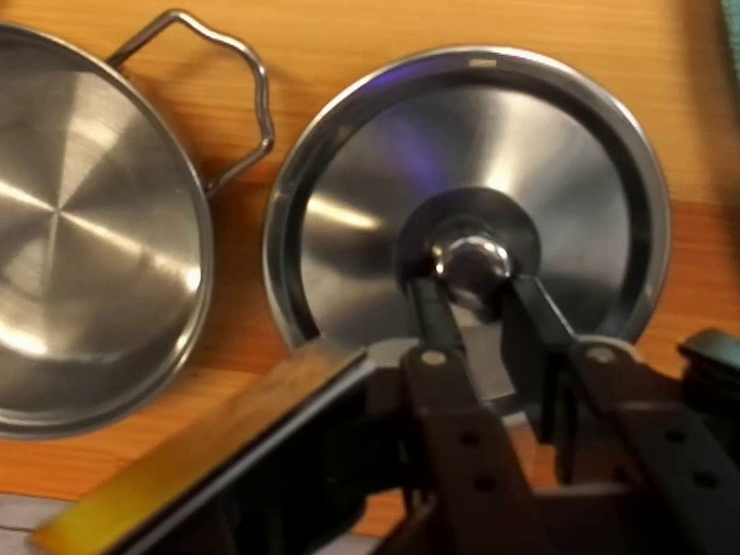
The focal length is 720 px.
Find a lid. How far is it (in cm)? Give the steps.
Location: (473, 160)
Edge pixels: (286, 163), (665, 270)
Apparent size = sqrt((665 - 286)**2 + (270 - 163)**2) = 394 px
Physical size ~ 9.4 cm
Distance from the camera = focal length * physical size / apparent size = 720 * 9.4 / 394 = 17.2 cm
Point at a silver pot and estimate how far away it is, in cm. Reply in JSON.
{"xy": [1, 229], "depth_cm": 19.0}
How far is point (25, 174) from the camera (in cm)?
18.7
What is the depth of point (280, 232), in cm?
17.7
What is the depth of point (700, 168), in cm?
17.8
